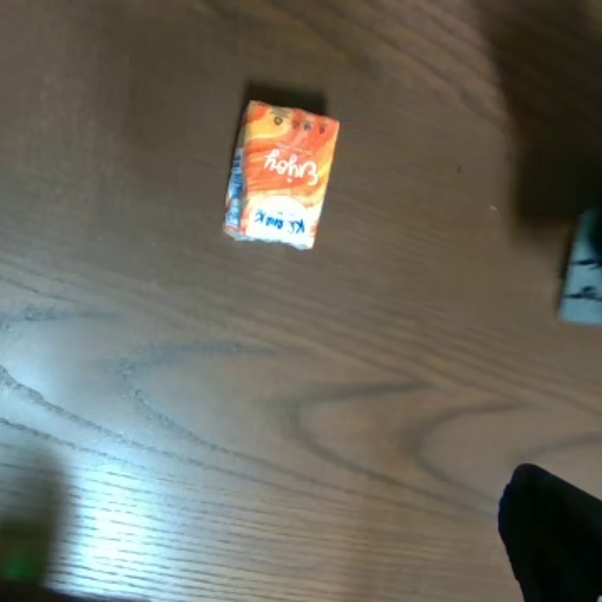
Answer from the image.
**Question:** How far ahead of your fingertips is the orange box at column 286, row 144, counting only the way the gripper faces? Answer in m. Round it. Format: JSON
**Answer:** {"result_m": 0.23}

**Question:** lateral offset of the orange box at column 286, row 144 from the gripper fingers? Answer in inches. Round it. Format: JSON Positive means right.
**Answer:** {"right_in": 1}

